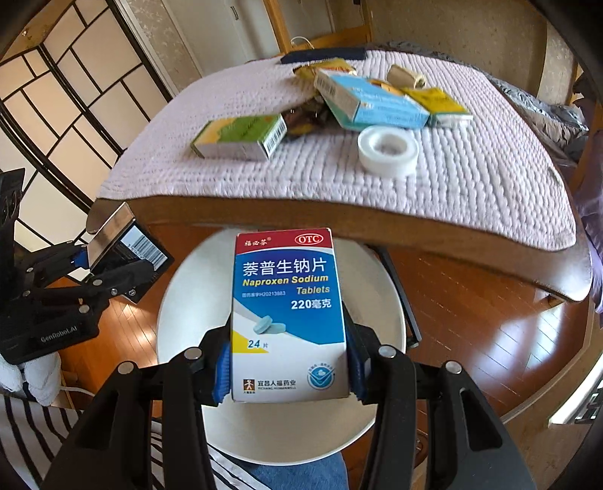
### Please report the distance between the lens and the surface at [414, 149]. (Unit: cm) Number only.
14.6

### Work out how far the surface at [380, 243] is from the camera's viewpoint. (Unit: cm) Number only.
14.6

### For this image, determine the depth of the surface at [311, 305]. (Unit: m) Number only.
0.092

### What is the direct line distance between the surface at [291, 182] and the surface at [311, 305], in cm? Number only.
11.6

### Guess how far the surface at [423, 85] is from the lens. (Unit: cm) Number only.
19.3

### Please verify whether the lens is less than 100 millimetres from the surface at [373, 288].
Nope

